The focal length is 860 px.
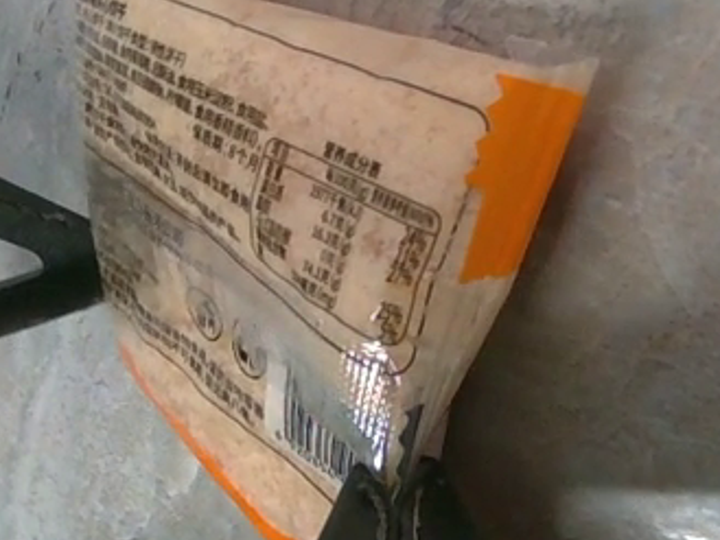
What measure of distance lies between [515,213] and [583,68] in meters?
0.015

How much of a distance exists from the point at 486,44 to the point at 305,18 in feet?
0.067

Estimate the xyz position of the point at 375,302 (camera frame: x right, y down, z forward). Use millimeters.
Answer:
(2, 3, 87)

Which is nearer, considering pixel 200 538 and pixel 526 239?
pixel 526 239

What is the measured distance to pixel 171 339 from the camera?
0.423ft

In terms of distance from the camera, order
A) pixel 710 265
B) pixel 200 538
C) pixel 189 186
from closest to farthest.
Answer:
pixel 710 265
pixel 189 186
pixel 200 538

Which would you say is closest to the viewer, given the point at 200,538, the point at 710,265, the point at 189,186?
the point at 710,265

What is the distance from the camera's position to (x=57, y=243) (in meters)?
0.166

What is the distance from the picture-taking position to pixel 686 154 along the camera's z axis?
75mm

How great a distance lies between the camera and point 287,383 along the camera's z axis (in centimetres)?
10.5

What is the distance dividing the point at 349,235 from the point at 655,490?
3.9cm

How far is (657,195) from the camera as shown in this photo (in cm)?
7.8

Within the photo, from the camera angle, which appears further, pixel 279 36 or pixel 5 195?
pixel 5 195

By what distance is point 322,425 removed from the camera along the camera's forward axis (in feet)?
0.331

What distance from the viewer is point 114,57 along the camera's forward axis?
0.391 feet

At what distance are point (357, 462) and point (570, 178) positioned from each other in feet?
0.122

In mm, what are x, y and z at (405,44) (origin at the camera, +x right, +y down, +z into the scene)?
(5, -23, 85)

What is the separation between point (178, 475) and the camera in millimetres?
162

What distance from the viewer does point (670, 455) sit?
0.081 m

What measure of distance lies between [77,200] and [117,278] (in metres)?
0.054

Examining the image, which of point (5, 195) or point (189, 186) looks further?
point (5, 195)

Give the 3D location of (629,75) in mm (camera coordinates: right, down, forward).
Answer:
(25, -18, 79)
